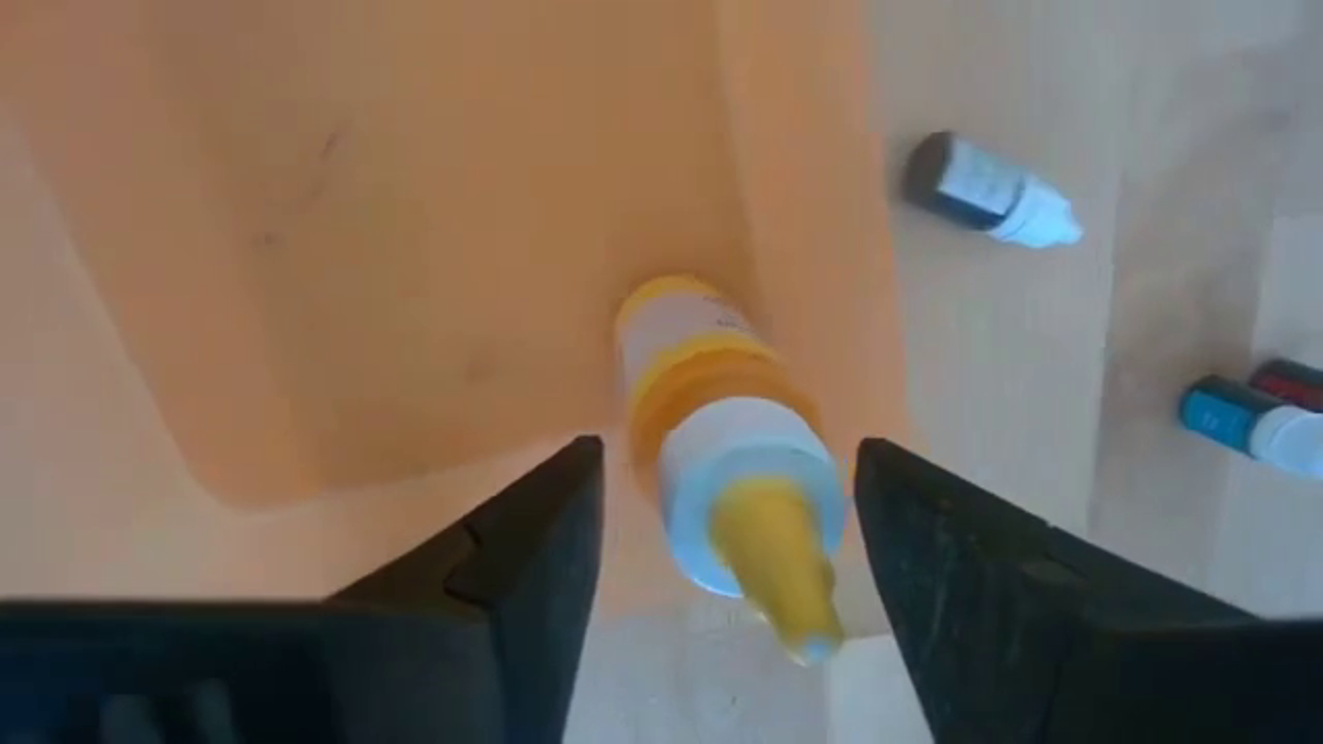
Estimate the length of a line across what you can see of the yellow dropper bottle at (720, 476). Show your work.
True span ≈ 2.6 cm
Opposite edges: (658, 504), (819, 434)
Span in the image = √((819 - 658)² + (504 - 434)²) = 176 px
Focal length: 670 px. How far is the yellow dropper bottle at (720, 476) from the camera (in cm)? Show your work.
Depth = focal length · true span / span in the image = 670 · 2.6 / 176 = 9.9 cm
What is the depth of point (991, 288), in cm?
19.1
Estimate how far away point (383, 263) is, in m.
0.169
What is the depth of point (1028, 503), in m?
0.216
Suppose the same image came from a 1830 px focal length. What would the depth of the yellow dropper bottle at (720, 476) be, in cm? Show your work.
Depth = focal length · true span / span in the image = 1830 · 2.6 / 176 = 27.0 cm
